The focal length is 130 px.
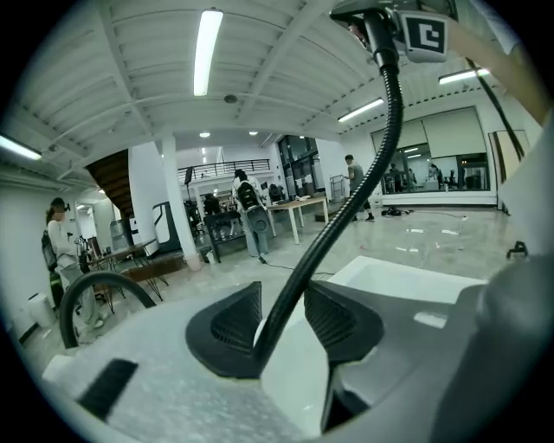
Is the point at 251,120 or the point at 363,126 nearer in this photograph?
the point at 251,120

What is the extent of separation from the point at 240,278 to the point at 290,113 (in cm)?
357.6

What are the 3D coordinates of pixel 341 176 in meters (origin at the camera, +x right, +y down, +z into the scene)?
(2.395, -1.704, 4.791)

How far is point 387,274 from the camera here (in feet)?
1.347

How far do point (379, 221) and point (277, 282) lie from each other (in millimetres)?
2809

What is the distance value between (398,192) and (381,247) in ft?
10.603

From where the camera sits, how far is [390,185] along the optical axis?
371.9 cm

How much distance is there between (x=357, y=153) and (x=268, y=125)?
10.801 feet

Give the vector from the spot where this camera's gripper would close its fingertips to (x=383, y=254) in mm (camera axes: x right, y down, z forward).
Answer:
(1350, 426, 1346)

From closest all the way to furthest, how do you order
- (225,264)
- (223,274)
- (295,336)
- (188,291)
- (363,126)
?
(295,336), (188,291), (223,274), (225,264), (363,126)

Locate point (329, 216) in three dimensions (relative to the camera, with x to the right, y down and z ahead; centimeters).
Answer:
(135.7, -6.2, 355.1)

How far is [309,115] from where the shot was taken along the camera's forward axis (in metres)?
2.831

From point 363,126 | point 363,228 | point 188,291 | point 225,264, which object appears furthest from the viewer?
point 363,126

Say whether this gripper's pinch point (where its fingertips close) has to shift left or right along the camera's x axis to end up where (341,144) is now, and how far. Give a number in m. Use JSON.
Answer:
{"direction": "right", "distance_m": 2.318}

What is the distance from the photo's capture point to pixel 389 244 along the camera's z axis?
5.414 feet

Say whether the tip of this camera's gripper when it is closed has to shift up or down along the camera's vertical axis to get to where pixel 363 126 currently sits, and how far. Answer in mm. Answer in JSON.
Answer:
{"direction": "up", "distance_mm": 3193}

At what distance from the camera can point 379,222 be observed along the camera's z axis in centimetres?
258.3

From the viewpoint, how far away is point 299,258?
1.870 meters

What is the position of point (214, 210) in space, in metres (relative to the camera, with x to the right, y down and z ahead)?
(-2.031, -0.252, 3.727)

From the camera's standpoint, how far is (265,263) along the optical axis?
1.881 meters

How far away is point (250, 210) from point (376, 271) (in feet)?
5.796

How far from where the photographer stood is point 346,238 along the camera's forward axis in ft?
7.318

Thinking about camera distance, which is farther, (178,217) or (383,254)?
(178,217)

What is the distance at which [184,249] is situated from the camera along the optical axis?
1.996 meters

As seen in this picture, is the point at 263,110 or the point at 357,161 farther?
the point at 357,161

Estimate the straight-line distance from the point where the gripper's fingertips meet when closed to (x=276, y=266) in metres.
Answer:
1.752

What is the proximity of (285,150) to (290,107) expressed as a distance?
334.2 cm
